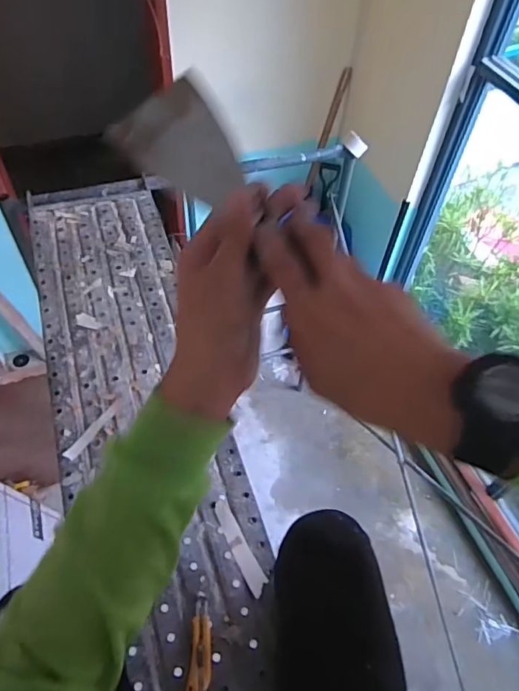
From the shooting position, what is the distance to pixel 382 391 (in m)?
0.274

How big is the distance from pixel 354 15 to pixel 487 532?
7.634 ft

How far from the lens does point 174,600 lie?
35.10 inches

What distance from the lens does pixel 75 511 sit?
33.7cm

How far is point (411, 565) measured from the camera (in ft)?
7.651

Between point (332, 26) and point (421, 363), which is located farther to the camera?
point (332, 26)

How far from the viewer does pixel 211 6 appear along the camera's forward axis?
6.573 feet

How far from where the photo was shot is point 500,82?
1784 millimetres

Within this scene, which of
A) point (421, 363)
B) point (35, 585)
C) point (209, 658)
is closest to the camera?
point (421, 363)

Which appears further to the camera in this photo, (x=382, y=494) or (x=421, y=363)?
(x=382, y=494)

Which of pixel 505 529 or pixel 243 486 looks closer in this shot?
pixel 243 486

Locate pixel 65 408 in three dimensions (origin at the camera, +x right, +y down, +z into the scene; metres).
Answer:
(-0.431, 0.140, 1.105)

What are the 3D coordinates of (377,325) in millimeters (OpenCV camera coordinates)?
(66, -11, 283)

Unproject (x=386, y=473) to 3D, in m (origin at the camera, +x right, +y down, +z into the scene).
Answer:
(0.629, 0.634, 2.484)

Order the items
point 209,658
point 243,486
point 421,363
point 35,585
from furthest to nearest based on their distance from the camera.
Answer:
point 243,486 > point 209,658 > point 35,585 > point 421,363

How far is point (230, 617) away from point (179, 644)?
0.096m

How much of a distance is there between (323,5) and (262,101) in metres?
0.450

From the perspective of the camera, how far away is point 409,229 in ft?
7.650

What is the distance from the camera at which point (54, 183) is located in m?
2.036

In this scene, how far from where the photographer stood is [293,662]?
20.86 inches

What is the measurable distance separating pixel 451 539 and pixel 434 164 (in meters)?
1.701

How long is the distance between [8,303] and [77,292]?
1407 millimetres

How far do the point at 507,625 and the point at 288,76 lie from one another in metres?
2.666
